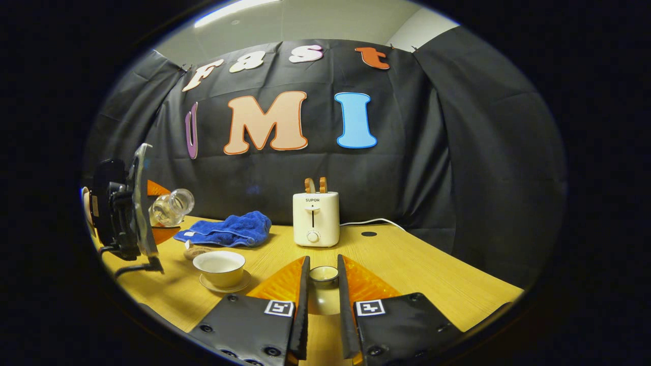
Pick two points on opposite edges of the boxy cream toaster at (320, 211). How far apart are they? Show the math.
True span ≈ 13.2 cm
Edge pixels: (292, 213), (338, 211)
Apparent span = √((338 − 292)² + (213 − 211)²) = 46 px
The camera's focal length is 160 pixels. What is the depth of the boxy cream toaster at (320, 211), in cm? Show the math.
Distance from the camera = focal length × true span / apparent span = 160 × 13.2 / 46 = 45.9 cm
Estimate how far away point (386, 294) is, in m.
0.07
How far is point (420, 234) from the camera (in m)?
0.64
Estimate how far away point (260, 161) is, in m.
0.68
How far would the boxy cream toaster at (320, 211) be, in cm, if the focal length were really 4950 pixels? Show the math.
Distance from the camera = focal length × true span / apparent span = 4950 × 13.2 / 46 = 1420.4 cm
